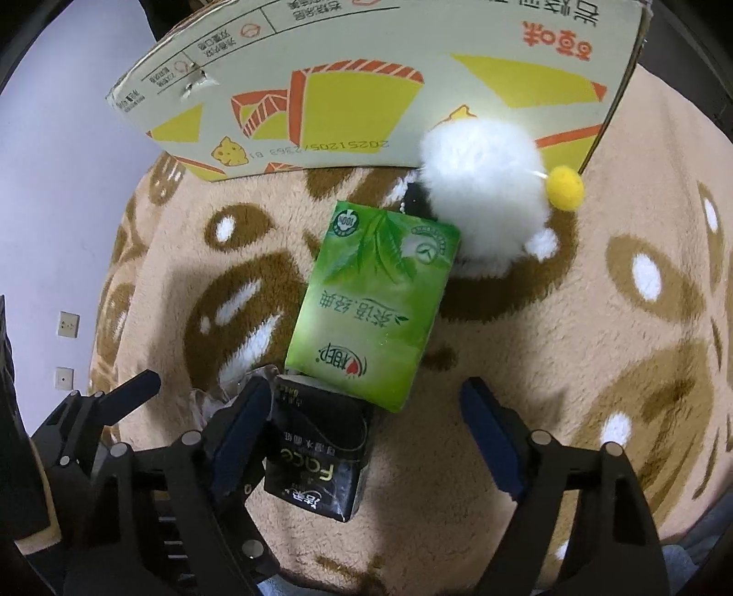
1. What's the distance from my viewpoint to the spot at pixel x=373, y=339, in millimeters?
97mm
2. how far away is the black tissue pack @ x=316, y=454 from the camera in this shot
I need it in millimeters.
101mm
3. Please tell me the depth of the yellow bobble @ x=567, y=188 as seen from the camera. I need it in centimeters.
7.1cm
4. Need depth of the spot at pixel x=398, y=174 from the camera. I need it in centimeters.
13.4cm
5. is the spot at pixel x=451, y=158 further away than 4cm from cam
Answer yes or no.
yes
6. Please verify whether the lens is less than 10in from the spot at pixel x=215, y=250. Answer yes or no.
yes
